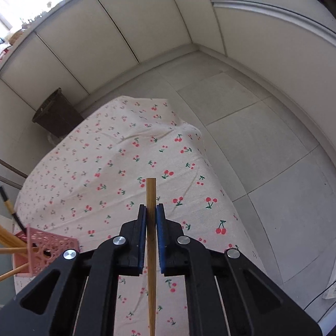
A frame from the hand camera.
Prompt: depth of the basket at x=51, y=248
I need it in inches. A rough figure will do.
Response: 6 in

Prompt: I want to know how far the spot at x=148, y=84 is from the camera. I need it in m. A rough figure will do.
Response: 0.87 m

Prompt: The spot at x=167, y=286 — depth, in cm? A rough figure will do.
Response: 15 cm

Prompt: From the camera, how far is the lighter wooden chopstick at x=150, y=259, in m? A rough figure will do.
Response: 0.12 m

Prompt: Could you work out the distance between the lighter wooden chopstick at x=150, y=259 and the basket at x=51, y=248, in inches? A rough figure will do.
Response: 6 in

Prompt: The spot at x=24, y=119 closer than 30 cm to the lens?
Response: no

